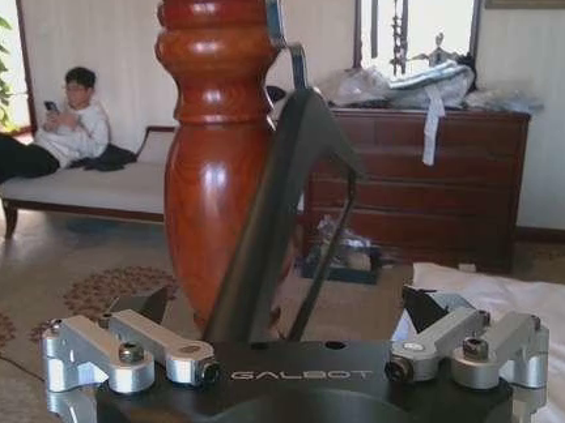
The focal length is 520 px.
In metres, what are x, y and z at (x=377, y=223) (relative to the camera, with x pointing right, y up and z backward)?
(0.543, -0.068, -3.007)

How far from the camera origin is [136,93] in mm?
3580

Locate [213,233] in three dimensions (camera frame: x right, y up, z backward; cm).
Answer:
(-4.0, -1.2, -30.1)

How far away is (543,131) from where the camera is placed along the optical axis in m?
3.105

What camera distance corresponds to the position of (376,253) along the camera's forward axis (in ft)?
9.850

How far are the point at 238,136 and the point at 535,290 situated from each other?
1.367m

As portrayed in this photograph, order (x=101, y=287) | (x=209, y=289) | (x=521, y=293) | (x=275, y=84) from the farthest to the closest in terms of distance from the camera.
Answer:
(x=275, y=84), (x=101, y=287), (x=521, y=293), (x=209, y=289)

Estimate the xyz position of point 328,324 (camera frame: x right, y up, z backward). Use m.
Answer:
(0.212, -0.520, -2.434)

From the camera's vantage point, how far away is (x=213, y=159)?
0.954ft

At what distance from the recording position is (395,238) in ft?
9.880

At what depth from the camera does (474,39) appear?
297.9 cm

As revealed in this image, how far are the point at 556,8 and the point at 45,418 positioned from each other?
3.190 metres

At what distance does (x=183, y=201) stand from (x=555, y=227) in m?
3.454

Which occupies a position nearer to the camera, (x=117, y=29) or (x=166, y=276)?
(x=166, y=276)

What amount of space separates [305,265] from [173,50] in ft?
8.768

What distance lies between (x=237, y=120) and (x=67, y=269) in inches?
114.48

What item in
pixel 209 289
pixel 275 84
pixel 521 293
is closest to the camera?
pixel 209 289

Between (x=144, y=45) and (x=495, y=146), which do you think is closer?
(x=495, y=146)

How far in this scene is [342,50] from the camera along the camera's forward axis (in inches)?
124.54

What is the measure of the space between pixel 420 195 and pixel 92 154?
223.6 centimetres

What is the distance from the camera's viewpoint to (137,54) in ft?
11.430

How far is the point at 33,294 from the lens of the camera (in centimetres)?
263.9

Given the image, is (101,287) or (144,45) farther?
(144,45)
